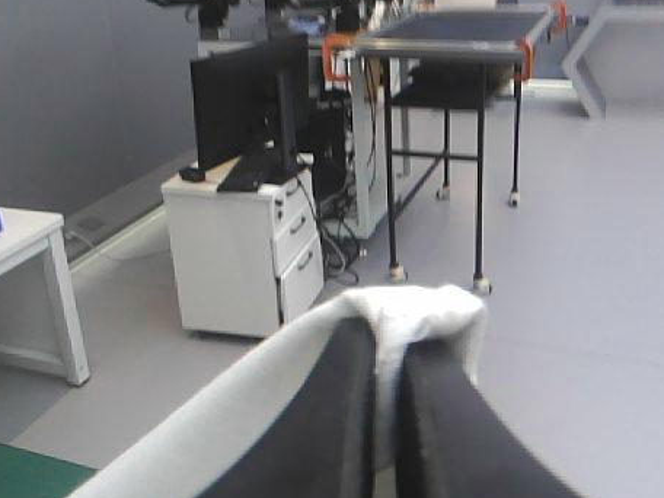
**Depth reading at the surface at (596, 373)?**
That's 7.6 ft.

**What is the depth separation between the surface at (488, 376) and the surface at (594, 0), the farther of the two?**
My estimate is 7.0 ft.

**If you measured from the camera, would the surface at (600, 32) or the surface at (265, 305) be closer?**
Should be the surface at (265, 305).

**What is the Euclidean distance between the surface at (600, 32) and the surface at (265, 305)?**
They're about 10.3 ft apart.

**Is it the surface at (653, 425) or the surface at (152, 108) that's closer to the camera?**
The surface at (653, 425) is closer.

**Please give distance of the surface at (594, 0) from the surface at (488, 376).**
roughly 10.5 ft

